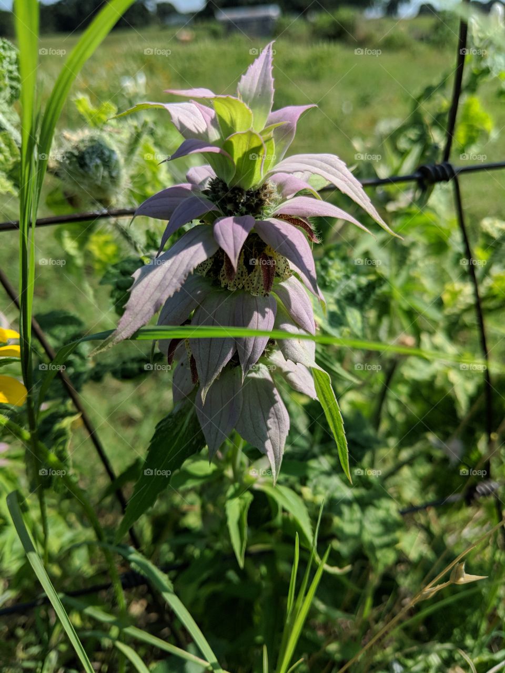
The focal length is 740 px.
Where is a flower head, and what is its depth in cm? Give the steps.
Position in the image: (240, 256)
Edges: (213, 451), (270, 44)
Apparent span = sqrt((270 - 213)^2 + (451 - 44)^2) = 411 px
Physical span ≈ 10.1 cm
Depth = focal length * physical span / apparent span = 740 * 10.1 / 411 = 18.2 cm
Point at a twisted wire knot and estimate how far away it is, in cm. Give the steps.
Position in the image: (435, 173)
Edges: (420, 176), (454, 170)
Apparent span = sqrt((454 - 420)^2 + (176 - 170)^2) = 35 px
Physical span ≈ 1.3 cm
Depth = focal length * physical span / apparent span = 740 * 1.3 / 35 = 27.5 cm
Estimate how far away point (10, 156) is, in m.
0.247
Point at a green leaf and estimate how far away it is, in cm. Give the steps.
Position in the image: (163, 460)
Edges: (117, 540), (194, 405)
Apparent span = sqrt((194 - 117)^2 + (540 - 405)^2) = 155 px
Physical span ≈ 4.2 cm
Depth = focal length * physical span / apparent span = 740 * 4.2 / 155 = 20.1 cm
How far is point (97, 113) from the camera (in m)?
0.277
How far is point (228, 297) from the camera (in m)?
0.184
